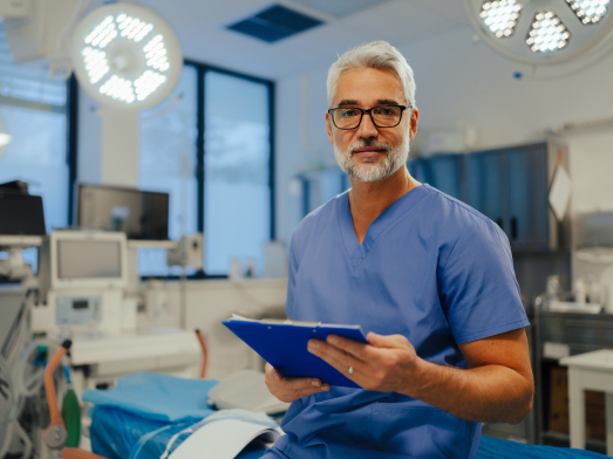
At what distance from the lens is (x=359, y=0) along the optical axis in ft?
13.2

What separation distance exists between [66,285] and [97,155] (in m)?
1.49

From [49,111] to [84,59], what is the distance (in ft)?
7.53

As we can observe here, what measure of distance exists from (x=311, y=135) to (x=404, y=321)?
458cm

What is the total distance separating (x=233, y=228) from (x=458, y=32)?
275 centimetres

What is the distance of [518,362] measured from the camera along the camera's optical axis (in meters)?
1.09

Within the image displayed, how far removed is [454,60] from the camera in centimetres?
466

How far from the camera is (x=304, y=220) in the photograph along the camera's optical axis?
1.53 m

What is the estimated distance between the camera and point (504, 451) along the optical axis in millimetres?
1641

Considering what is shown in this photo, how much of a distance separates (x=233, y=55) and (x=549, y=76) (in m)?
3.98

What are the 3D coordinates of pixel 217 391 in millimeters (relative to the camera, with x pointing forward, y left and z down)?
(2039, 332, 606)

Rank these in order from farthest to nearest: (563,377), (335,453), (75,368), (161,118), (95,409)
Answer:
(161,118)
(563,377)
(75,368)
(95,409)
(335,453)

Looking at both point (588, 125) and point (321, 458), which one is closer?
point (321, 458)

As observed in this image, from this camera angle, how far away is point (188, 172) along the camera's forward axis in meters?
5.07

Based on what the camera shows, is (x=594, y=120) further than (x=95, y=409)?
Yes

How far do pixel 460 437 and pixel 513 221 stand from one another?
3.08 metres

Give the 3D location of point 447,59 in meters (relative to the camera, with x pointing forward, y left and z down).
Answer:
(4.71, -1.20, -1.45)

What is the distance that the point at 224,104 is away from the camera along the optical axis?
551 cm

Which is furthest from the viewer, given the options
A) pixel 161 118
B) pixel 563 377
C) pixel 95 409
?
pixel 161 118

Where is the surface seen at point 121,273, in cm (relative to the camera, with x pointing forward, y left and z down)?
(299, 102, 24)

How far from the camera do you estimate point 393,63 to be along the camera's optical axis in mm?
1279

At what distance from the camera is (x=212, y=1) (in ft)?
13.1

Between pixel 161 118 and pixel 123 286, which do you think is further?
pixel 161 118
